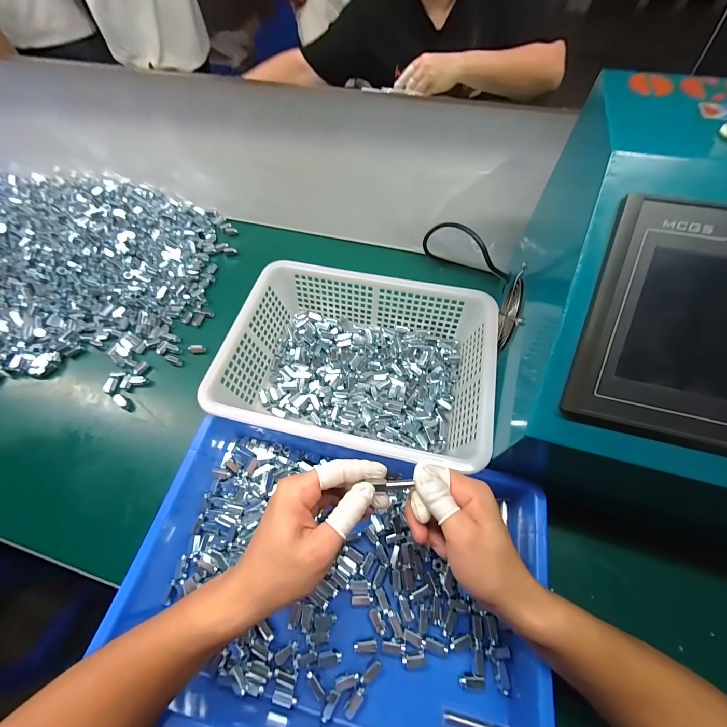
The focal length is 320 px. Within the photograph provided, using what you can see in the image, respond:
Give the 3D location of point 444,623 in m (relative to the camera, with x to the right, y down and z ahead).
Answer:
(0.079, 0.251, 0.306)

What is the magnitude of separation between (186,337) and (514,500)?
50.2cm

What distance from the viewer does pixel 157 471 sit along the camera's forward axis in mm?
405

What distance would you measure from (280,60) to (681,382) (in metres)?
1.062

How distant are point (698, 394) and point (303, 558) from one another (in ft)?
0.911

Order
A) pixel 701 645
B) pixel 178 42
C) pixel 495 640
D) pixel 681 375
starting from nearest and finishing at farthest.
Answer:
1. pixel 681 375
2. pixel 495 640
3. pixel 701 645
4. pixel 178 42

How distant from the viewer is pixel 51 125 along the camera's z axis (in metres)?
0.579

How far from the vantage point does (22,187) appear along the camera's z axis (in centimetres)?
63.4

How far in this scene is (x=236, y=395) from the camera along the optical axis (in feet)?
1.295

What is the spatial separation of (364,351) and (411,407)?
10.6 cm

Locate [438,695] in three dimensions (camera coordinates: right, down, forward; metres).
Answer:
(0.067, 0.295, 0.281)

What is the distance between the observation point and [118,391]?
0.441 m

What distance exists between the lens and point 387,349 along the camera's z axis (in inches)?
18.12

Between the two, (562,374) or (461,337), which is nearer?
(562,374)

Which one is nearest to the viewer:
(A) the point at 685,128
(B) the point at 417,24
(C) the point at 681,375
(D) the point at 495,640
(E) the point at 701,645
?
(C) the point at 681,375

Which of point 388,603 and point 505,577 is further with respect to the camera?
point 388,603

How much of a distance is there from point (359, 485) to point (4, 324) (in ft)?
1.920

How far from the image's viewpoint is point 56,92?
53.5 cm

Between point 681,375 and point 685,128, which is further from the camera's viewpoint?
point 685,128

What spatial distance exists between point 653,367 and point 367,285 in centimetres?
31.4

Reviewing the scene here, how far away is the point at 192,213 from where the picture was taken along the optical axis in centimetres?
60.8

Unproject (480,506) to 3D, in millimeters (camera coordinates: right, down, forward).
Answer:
(88, 108, 239)

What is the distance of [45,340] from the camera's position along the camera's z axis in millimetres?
467
